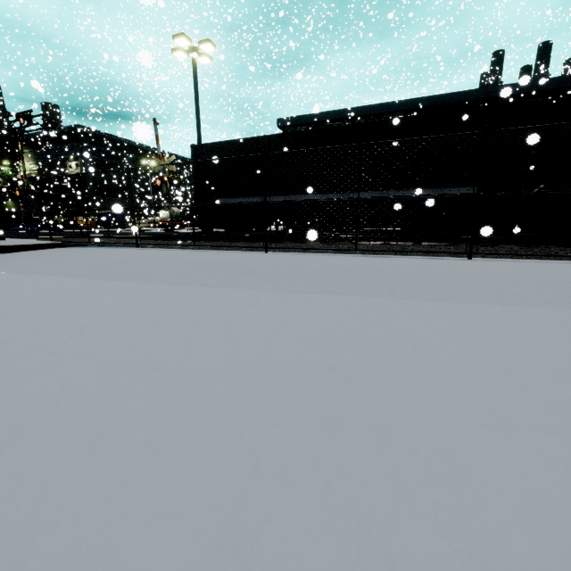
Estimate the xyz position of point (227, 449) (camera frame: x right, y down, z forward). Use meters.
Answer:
(-0.13, 0.37, 0.65)

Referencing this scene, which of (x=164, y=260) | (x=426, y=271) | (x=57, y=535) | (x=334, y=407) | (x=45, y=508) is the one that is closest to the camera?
(x=57, y=535)

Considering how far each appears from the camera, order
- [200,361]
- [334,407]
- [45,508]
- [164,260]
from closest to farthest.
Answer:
[45,508] < [334,407] < [200,361] < [164,260]

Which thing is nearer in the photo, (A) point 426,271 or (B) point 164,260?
(A) point 426,271

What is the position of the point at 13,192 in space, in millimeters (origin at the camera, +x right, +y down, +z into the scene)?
(-24086, -8266, 25312)

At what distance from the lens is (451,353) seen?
3.67ft

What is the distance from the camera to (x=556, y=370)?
0.98 m

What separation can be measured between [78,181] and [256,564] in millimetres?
56422

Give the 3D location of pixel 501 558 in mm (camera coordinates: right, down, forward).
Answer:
(335, 423, 443)

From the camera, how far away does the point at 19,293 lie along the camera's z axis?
2.19 m

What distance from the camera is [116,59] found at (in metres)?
10.4

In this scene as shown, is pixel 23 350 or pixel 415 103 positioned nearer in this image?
pixel 23 350

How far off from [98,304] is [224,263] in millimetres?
3036

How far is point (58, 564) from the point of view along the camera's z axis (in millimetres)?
431

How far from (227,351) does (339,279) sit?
283cm

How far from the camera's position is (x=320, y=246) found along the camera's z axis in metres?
6.94

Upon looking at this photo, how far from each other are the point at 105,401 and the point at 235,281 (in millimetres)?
3410

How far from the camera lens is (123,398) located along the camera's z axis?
2.83ft

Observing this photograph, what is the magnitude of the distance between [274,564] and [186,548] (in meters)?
0.14

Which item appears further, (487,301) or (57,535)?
(487,301)

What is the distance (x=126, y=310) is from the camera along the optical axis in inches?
66.6

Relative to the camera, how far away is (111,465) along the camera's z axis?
2.03 feet

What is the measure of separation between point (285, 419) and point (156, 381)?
47 cm
